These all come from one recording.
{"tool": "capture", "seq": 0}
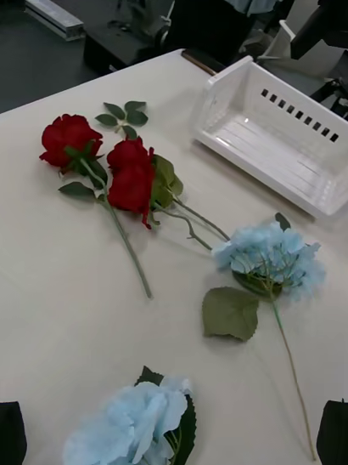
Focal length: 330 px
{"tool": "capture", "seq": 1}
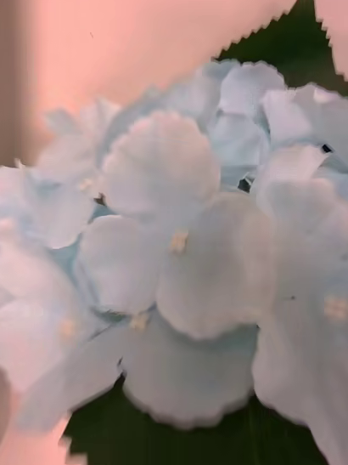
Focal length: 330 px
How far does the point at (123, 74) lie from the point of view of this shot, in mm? Approx. 146mm.
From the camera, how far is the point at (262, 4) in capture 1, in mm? Approx. 139mm.
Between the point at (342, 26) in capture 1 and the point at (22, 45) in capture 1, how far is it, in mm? Approx. 134mm.
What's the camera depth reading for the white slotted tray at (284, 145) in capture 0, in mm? Approx. 833mm.
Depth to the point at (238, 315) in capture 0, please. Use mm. Approx. 471mm.
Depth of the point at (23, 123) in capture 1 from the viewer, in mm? Approx. 150mm.
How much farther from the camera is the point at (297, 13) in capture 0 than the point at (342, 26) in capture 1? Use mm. 1715mm.
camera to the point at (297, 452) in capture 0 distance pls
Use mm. Approx. 384mm.
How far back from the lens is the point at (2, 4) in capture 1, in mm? Approx. 136mm.
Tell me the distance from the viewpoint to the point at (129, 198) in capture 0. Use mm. Approx. 488mm.
